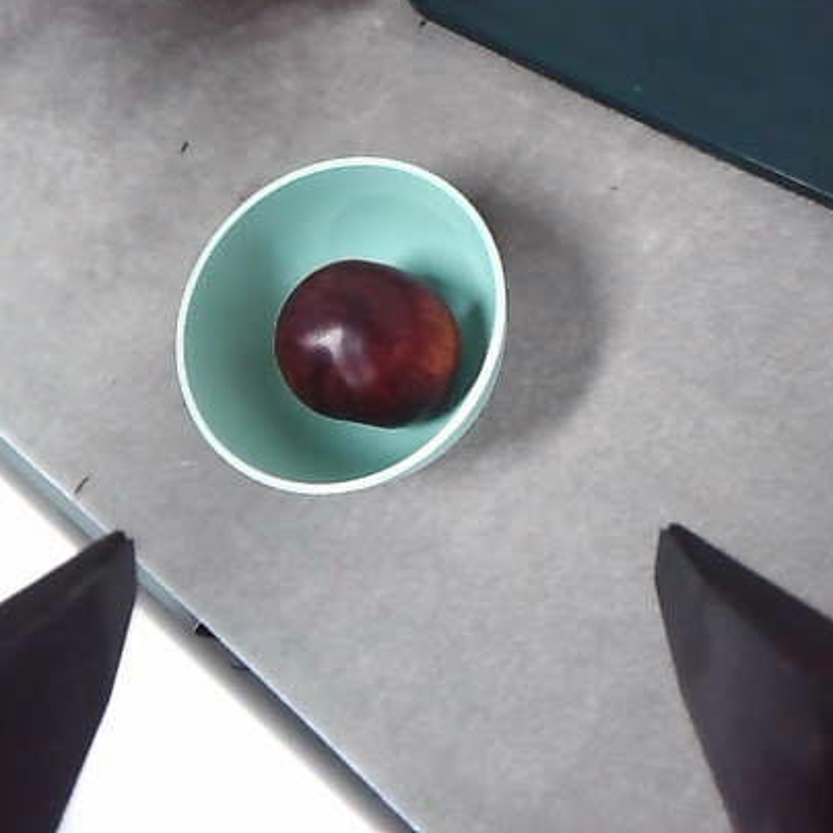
Euclidean distance the dark tray at (x=817, y=13) to the dark maroon plum at (x=368, y=343) = 20.7 centimetres
the dark maroon plum aperture needed = 6.5 centimetres
